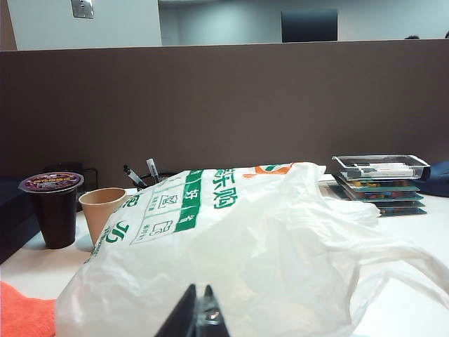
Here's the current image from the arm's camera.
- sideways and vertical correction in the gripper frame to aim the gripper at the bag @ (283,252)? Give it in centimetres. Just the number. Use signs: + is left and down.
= (-5.3, 11.5)
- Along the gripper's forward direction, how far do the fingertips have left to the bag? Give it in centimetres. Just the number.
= 14.0
